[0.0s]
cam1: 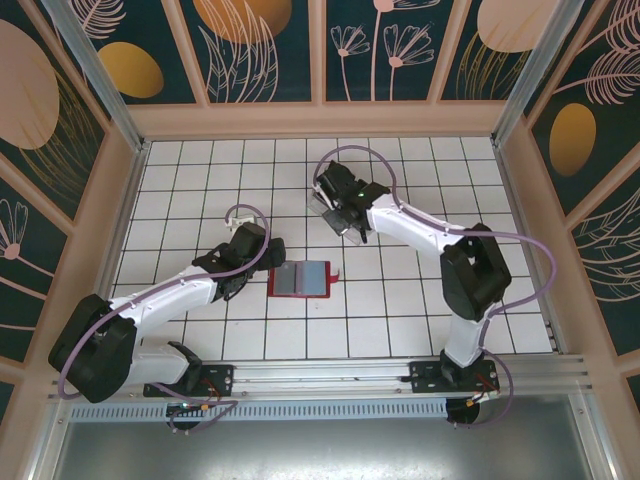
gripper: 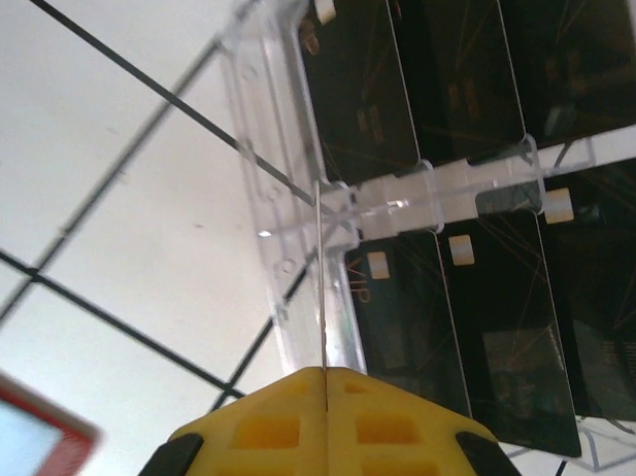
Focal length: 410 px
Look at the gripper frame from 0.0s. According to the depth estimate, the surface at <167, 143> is 0.191m from the camera.
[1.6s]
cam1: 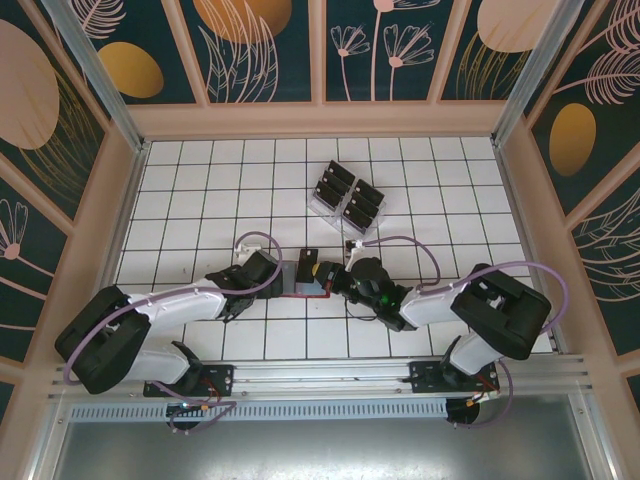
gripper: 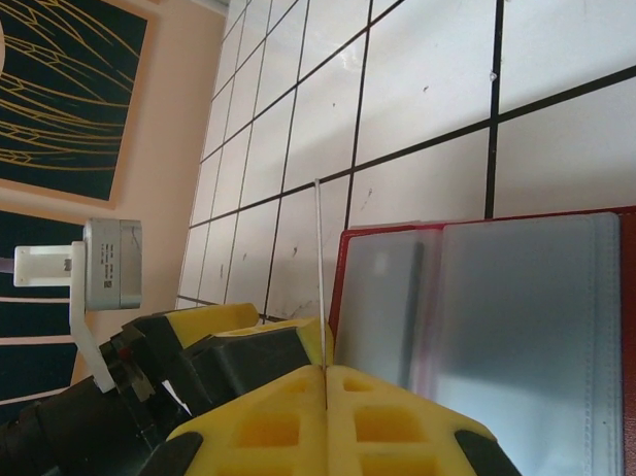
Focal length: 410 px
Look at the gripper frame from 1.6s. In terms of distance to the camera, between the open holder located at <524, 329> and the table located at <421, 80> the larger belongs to the table.
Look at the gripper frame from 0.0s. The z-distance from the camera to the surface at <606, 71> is 0.124m.
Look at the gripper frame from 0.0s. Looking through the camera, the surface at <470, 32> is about 0.141m away.
